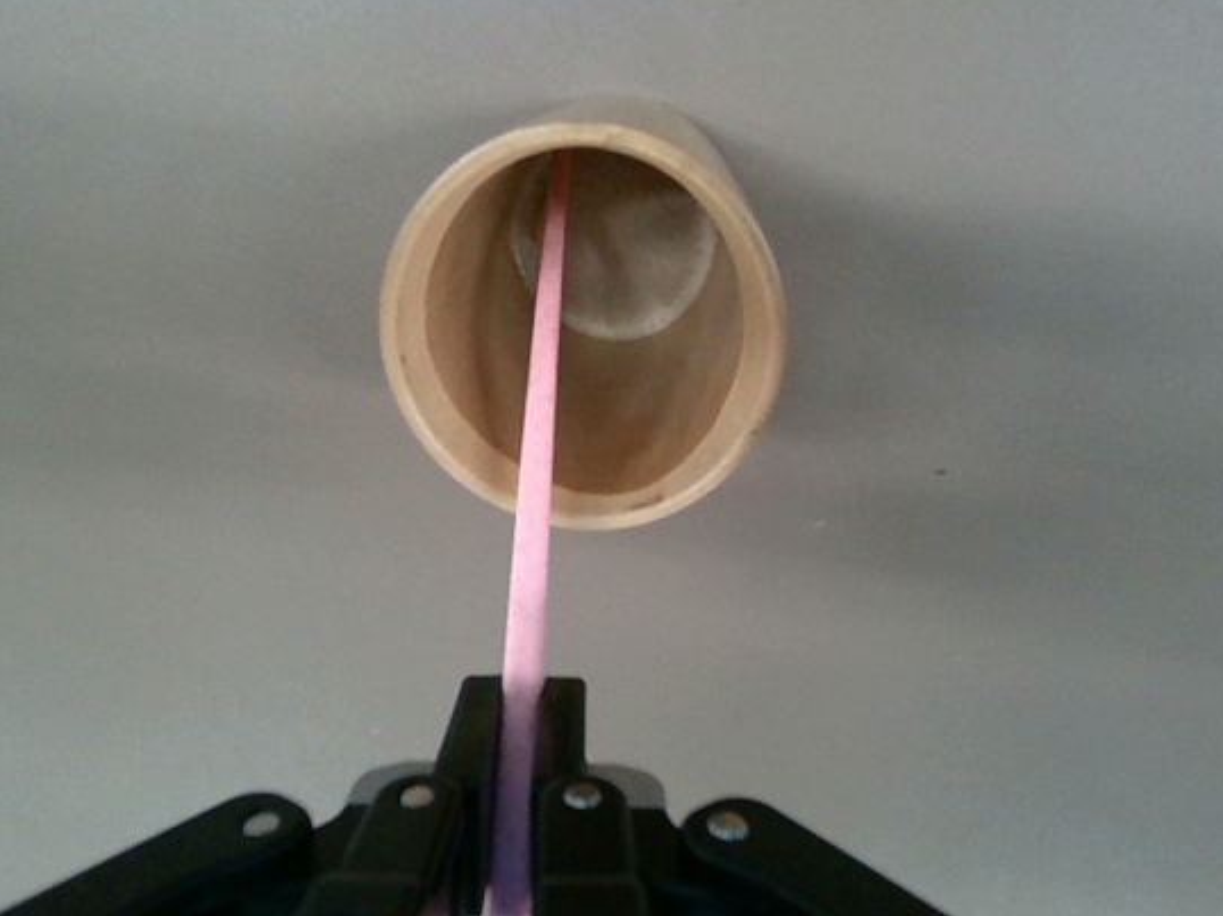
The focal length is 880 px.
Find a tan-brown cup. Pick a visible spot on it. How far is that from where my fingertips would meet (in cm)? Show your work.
Where the fingertips would meet: pixel (527, 732), depth ≈ 16.4 cm
Tan-brown cup: pixel (674, 342), depth ≈ 27.3 cm
Forward = object depth - fingertip depth = 27.3 - 16.4 = 10.9 cm
Right of the fingertips ≈ 3.8 cm
Down from the fingertips ≈ -8.2 cm
Distance = √(forward² + right² + down²) = √(10.9² + 3.8² + (-8.2)²) = 14.2 cm
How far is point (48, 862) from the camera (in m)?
0.44
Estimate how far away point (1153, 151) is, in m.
0.27
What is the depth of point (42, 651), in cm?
38.3
